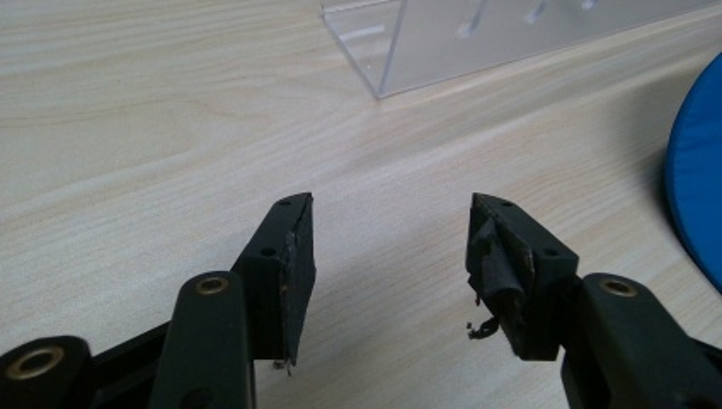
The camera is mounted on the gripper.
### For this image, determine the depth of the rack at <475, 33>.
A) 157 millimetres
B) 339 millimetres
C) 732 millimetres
A

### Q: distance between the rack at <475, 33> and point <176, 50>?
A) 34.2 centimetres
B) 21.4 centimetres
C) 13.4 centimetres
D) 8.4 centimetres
C

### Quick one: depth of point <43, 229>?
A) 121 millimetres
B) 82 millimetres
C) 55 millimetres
A

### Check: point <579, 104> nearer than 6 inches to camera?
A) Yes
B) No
B

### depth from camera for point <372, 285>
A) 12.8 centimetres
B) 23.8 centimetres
A

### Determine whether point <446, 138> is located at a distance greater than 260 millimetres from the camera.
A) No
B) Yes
A

